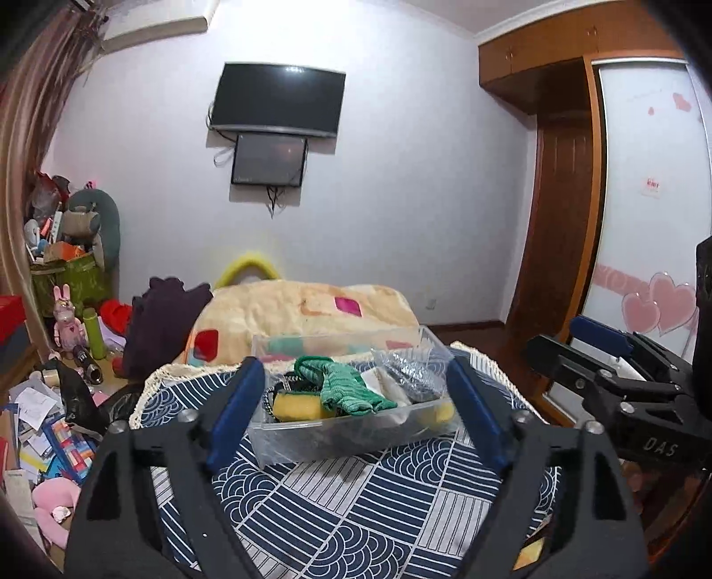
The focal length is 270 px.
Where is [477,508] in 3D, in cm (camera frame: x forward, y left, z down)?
(18.5, -11.9, 21.8)

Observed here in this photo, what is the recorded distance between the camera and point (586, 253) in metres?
0.973

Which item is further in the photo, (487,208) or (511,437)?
(487,208)

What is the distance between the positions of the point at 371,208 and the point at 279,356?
1408 mm

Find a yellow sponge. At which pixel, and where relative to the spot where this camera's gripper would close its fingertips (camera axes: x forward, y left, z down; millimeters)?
(296, 408), offset (101, 56, 76)

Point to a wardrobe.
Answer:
[645, 201]

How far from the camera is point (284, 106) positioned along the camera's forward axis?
1.215m

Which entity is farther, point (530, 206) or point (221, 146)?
point (530, 206)

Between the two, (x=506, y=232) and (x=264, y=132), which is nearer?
(x=264, y=132)

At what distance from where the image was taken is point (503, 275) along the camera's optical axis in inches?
85.51

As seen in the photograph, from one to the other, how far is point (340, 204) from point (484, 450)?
159.5 centimetres

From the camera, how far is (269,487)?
209 mm

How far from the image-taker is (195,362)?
0.565m

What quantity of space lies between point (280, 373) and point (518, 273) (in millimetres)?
2348

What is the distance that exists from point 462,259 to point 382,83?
1385 mm

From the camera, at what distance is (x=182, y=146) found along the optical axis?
1156mm

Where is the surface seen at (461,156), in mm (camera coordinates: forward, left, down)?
(1689, -744, -939)

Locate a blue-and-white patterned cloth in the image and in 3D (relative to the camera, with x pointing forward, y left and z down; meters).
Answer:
[356,503], at (0.202, 0.001, 0.205)

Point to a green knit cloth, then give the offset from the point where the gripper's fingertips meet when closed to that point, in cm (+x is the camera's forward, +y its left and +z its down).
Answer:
[345,385], offset (10.1, 1.0, 5.2)

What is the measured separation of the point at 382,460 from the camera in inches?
9.96

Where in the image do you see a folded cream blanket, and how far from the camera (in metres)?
(302,312), 0.778 metres

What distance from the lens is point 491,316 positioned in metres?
2.282

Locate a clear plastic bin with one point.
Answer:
[311,441]
